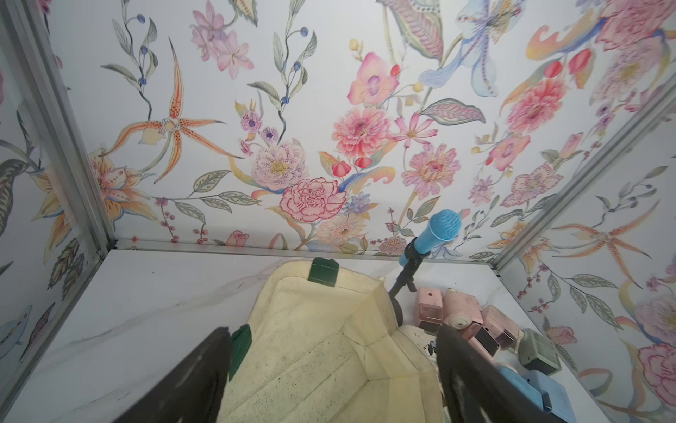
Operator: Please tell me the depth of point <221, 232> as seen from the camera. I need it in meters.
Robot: 0.58m
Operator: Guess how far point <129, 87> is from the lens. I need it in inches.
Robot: 15in
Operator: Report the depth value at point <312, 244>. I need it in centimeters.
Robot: 66cm
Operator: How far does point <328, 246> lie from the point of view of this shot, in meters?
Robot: 0.68m
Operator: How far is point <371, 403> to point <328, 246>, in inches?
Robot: 14in
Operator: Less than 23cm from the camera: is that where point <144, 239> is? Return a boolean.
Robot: False
